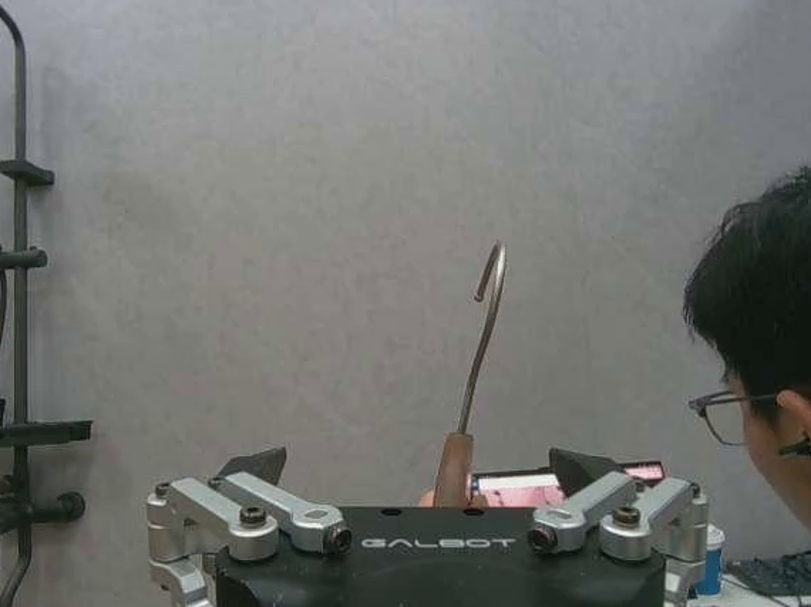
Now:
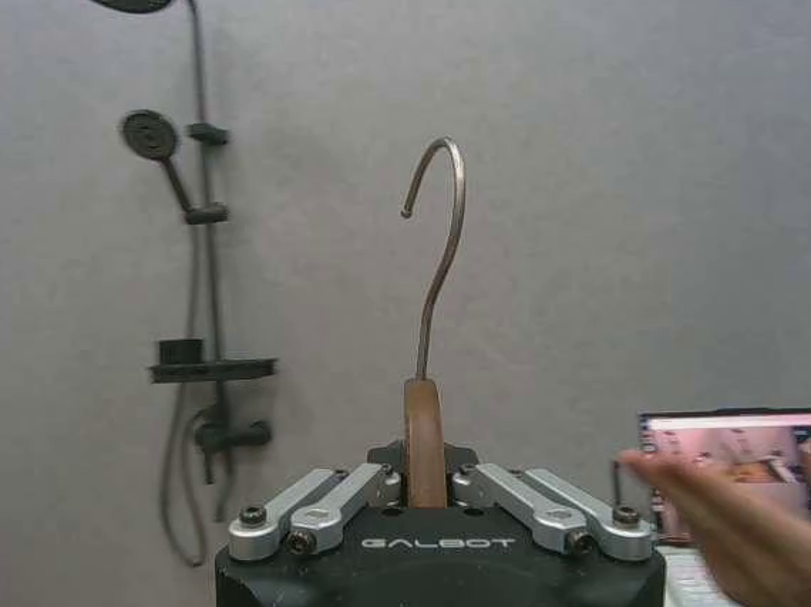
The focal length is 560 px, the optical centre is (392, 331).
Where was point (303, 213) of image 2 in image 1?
[133, 263]
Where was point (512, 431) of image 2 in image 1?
[351, 497]
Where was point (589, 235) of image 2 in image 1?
[426, 296]
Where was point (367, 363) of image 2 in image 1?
[197, 425]
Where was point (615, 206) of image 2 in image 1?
[450, 270]
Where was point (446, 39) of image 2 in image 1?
[290, 99]
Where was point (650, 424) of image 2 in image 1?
[479, 485]
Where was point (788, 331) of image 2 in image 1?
[606, 392]
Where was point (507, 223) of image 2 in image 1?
[347, 282]
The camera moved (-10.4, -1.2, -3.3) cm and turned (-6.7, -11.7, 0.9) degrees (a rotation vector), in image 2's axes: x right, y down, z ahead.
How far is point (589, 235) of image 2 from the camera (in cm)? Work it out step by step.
In image 1: (426, 296)
Lens distortion: small
Corrected for the turn = (426, 296) rotated by (6.7, 11.7, -0.9) degrees = (544, 225)
Disparity in x = 544 - 589 = -45 px
Pixels from centre = 544 - 392 = 152 px
Depth = (focal length * move right - pixels from centre * move ahead) / disparity = (560 * (-10.4) - 152 * (-3.3)) / (-45) = (-5824 - (-501.6)) / (-45) = -5322.4 / (-45) = 118.3 cm
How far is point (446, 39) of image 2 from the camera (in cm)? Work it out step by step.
In image 1: (290, 99)
Lens distortion: small
Corrected for the turn = (290, 99) rotated by (6.7, 11.7, -0.9) degrees = (399, 24)
Disparity in x = 399 - 446 = -47 px
Pixels from centre = 399 - 392 = 7 px
Depth = (focal length * move right - pixels from centre * move ahead) / disparity = (560 * (-10.4) - 7 * (-3.3)) / (-47) = (-5824 - (-23.1)) / (-47) = -5800.9 / (-47) = 123.4 cm
